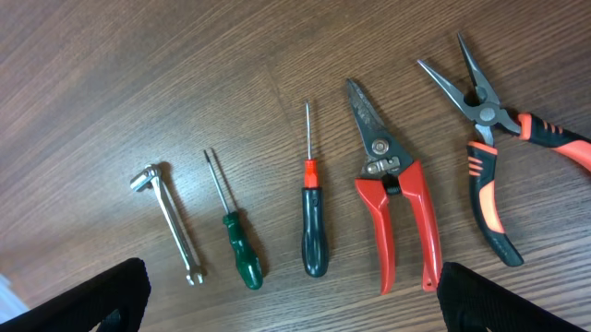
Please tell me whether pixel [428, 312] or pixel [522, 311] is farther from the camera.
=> pixel [428, 312]
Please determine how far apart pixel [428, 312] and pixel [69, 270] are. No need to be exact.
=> 411 mm
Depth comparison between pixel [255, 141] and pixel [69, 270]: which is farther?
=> pixel [69, 270]
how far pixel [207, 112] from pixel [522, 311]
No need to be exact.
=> 271 mm
